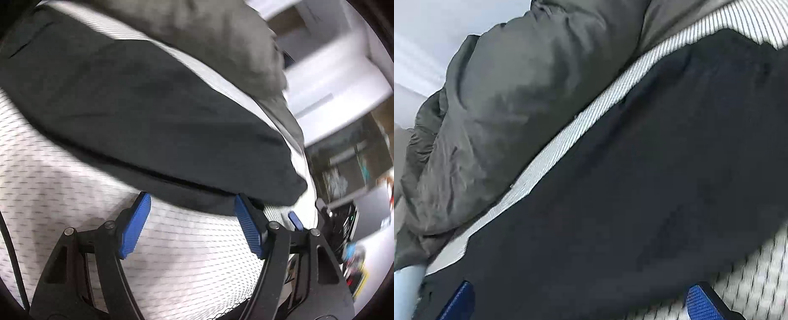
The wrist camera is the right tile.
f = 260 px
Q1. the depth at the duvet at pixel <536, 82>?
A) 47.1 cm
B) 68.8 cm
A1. A) 47.1 cm

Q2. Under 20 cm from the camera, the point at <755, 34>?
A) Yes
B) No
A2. B) No

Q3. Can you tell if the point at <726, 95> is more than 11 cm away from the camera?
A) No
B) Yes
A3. B) Yes

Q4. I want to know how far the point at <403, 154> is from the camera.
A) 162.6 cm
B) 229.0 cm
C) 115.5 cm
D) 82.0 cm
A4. A) 162.6 cm

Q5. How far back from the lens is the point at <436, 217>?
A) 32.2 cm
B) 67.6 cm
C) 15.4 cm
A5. B) 67.6 cm

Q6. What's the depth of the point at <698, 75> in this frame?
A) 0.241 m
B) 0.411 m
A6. A) 0.241 m

